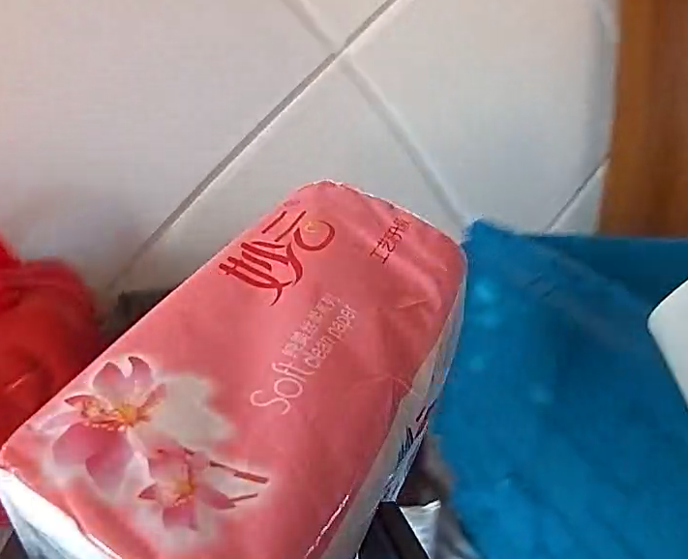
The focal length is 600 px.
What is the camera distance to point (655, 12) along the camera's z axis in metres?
0.648

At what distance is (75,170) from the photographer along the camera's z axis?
472mm

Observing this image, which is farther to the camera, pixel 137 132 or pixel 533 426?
pixel 137 132

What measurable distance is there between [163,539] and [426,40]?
0.620 m

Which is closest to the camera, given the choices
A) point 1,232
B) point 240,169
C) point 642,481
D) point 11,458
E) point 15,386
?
point 11,458

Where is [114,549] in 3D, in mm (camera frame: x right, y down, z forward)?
(-28, 35, 66)

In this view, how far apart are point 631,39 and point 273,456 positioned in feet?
2.552

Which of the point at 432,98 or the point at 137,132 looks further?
the point at 432,98

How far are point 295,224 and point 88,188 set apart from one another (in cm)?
42.4

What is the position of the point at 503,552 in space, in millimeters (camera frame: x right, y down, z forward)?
(125, 191, 391)

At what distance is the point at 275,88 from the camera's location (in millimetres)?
539

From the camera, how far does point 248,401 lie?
8.7 cm

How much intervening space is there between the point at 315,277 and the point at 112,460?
0.051m

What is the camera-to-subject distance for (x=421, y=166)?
648 millimetres

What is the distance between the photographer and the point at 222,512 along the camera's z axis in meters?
0.074

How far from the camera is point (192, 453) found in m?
0.079

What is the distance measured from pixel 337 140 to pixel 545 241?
240mm

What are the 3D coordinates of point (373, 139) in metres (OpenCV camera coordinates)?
(0.035, -0.145, 0.608)

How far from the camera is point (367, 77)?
58.3 centimetres

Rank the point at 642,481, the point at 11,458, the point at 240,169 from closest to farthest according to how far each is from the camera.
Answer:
the point at 11,458 < the point at 642,481 < the point at 240,169

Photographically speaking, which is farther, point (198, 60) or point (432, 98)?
point (432, 98)

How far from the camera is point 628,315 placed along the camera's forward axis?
11.55 inches

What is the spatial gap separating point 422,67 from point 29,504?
61.5 cm
